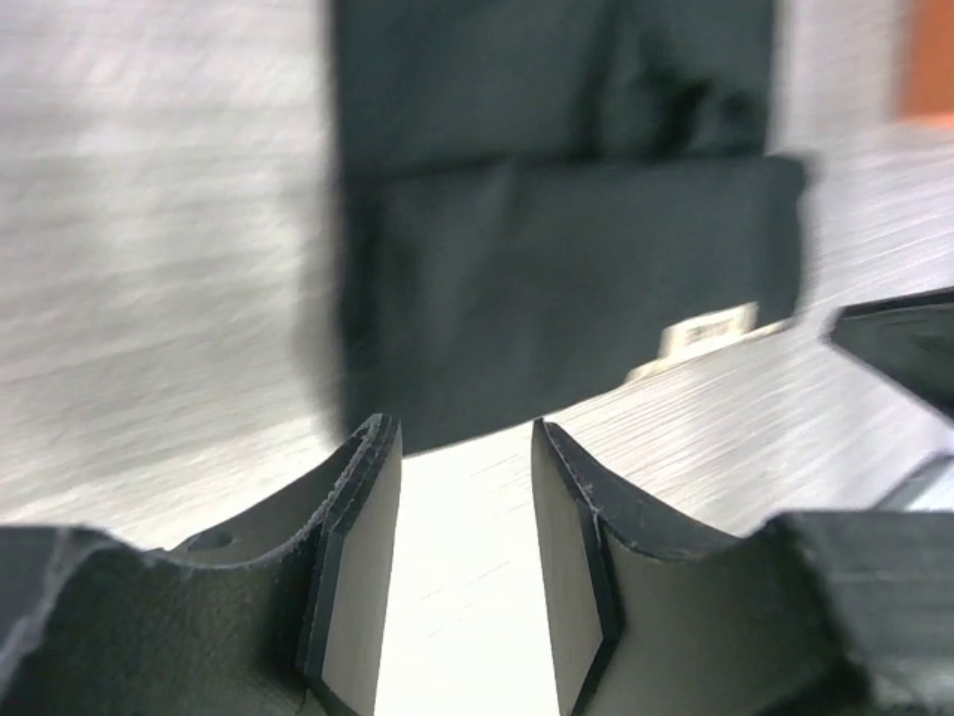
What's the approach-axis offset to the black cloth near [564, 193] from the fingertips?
about 11.2 cm
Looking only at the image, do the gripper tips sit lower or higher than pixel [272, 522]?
higher
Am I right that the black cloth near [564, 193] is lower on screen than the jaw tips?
no
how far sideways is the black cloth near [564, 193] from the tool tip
3.7 cm to the right
